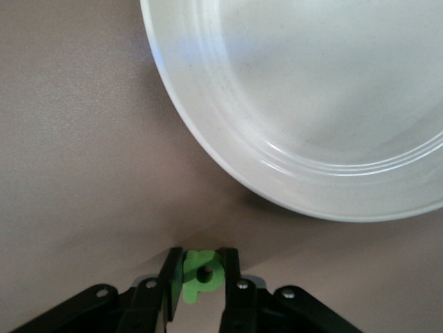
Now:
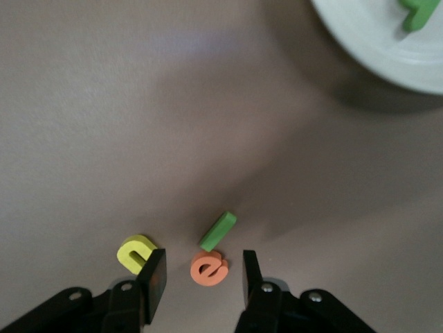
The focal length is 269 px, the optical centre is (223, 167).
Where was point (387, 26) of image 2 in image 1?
[294, 135]
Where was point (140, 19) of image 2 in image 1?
[14, 114]
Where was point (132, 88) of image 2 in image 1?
[12, 184]
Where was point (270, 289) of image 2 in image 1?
on the gripper
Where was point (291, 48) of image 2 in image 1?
[189, 150]
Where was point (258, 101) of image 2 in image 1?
[155, 202]
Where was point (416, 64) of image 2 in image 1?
[326, 178]
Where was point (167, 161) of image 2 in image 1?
[57, 257]
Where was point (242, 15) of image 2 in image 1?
[131, 115]
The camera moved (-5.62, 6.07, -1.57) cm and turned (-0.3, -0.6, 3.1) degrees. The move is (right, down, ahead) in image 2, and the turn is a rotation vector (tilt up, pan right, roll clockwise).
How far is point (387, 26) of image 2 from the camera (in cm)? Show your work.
In image 1: (294, 135)
Lens distortion: small
Without the rotation = (294, 135) rotated by (0.3, 0.6, -3.1) degrees = (295, 130)
Shift in y = 130 - 26 = 104 px
Pixels from centre = 130 - 167 = -37 px
Depth = (focal length × move down - pixels from centre × move ahead) / shift = (269 × 6.07 - (-37) × (-1.57)) / 104 = (1632.83 - 58.09) / 104 = 1574.74 / 104 = 15.1 cm
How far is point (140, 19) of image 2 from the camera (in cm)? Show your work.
In image 1: (14, 114)
Lens distortion: small
Without the rotation = (14, 114) rotated by (0.3, 0.6, -3.1) degrees = (16, 124)
Shift in x = 16 - 140 = -124 px
Pixels from centre = 16 - 223 = -207 px
Depth = (focal length × move right - pixels from centre × move ahead) / shift = (269 × (-5.62) - (-207) × (-1.57)) / (-124) = (-1511.78 - 324.99) / (-124) = -1836.77 / (-124) = 14.8 cm
